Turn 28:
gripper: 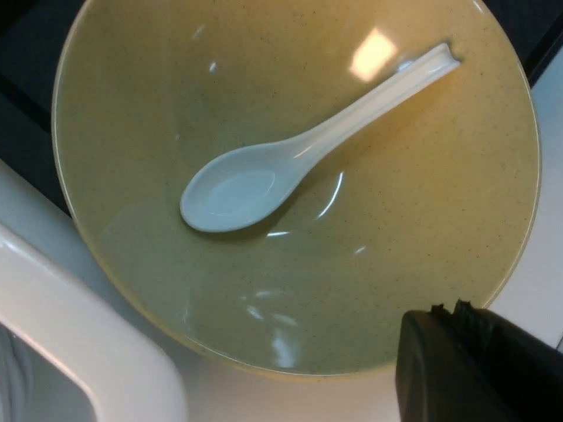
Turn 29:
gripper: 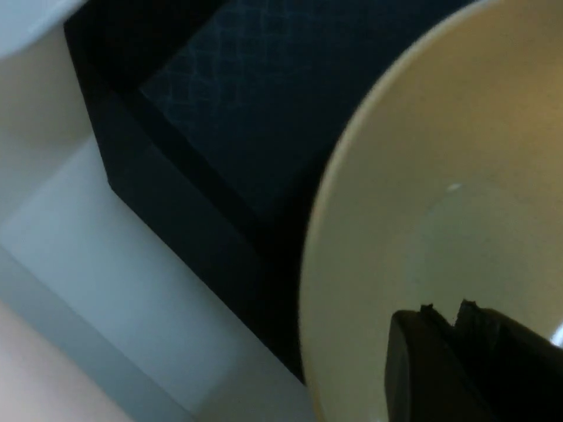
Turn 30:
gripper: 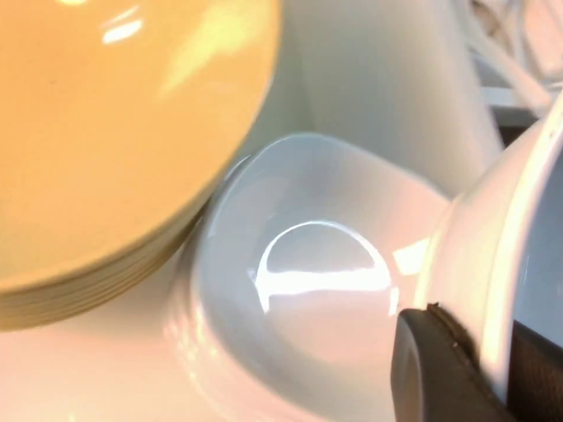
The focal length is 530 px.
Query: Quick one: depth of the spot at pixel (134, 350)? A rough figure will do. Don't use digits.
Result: twelve inches
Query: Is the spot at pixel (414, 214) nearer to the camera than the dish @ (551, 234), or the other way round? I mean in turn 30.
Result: the dish @ (551, 234)
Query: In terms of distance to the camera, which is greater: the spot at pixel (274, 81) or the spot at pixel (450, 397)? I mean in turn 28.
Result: the spot at pixel (274, 81)
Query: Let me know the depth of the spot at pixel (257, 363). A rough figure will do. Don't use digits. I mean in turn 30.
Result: eight inches
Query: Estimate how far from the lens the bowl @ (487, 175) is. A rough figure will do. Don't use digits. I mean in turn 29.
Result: ten inches
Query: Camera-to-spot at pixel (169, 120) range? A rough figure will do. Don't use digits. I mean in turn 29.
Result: nine inches
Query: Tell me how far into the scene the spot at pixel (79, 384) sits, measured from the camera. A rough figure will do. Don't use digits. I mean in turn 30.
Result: twelve inches
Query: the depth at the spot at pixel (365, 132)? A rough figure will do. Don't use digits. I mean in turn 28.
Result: twelve inches
